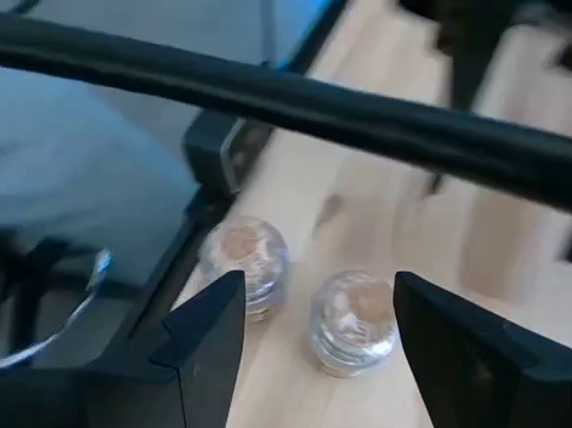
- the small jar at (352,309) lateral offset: right: 1.7 centimetres
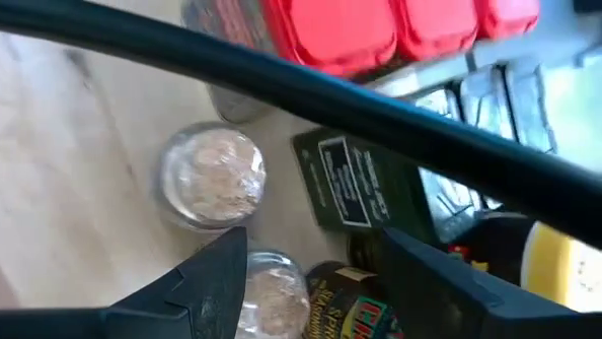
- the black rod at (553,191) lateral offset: right: 2.7 centimetres
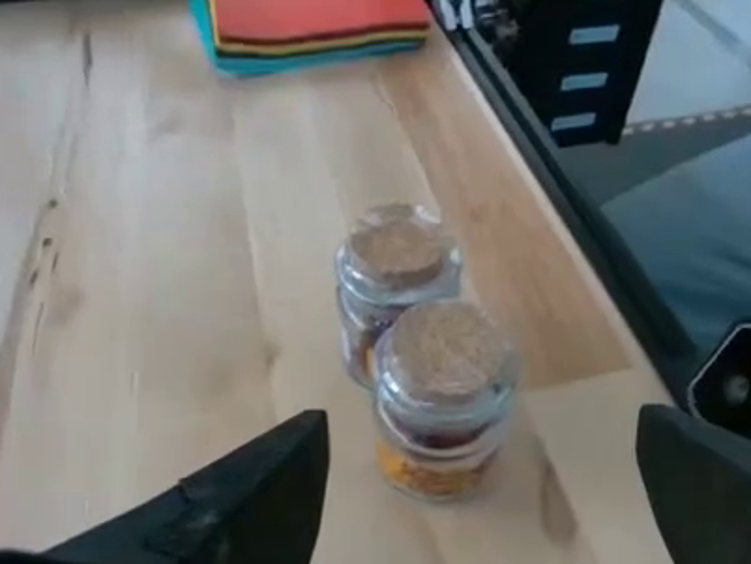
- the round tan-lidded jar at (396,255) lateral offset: left: 2.0 centimetres
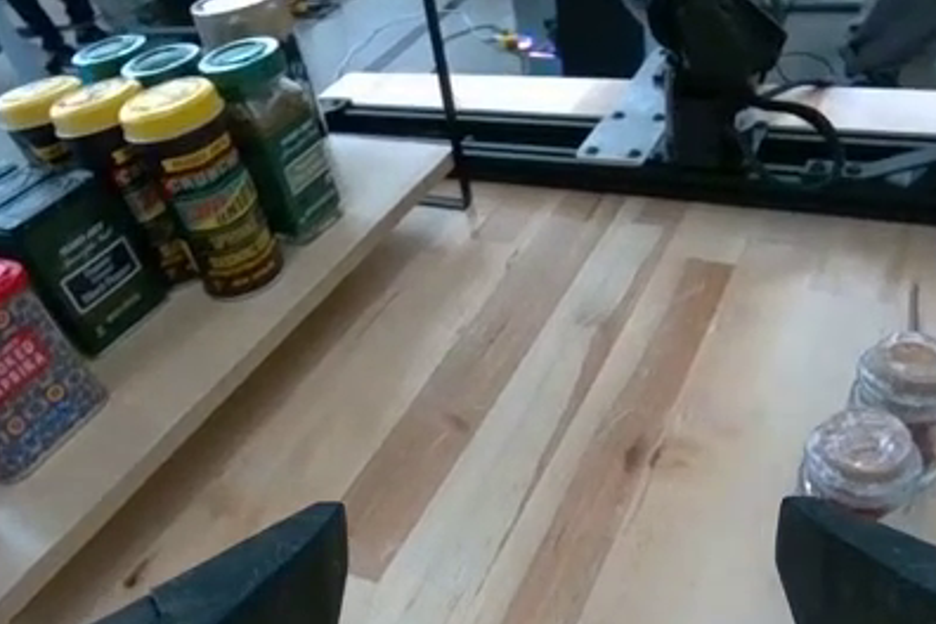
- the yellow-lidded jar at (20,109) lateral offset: left: 26.0 centimetres
